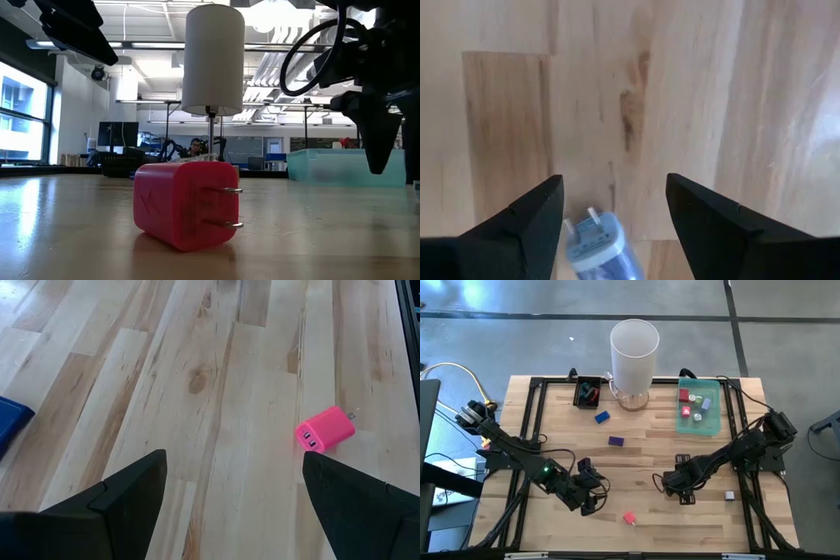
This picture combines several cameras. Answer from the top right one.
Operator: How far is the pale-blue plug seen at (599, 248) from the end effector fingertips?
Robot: 3.1cm.
